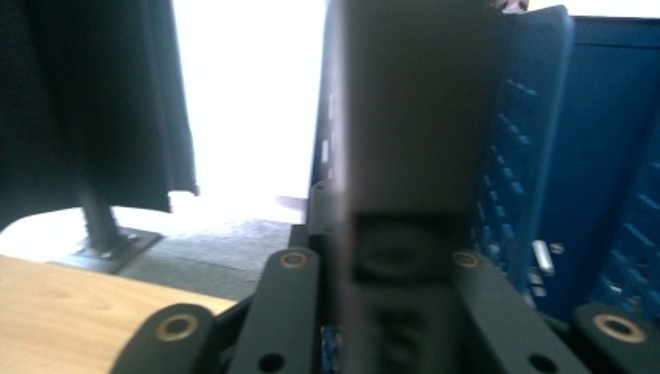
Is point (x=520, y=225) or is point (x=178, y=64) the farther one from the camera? point (x=178, y=64)
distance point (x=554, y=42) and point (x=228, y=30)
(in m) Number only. 1.67
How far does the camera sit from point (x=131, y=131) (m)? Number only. 1.28
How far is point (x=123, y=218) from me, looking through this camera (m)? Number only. 1.63
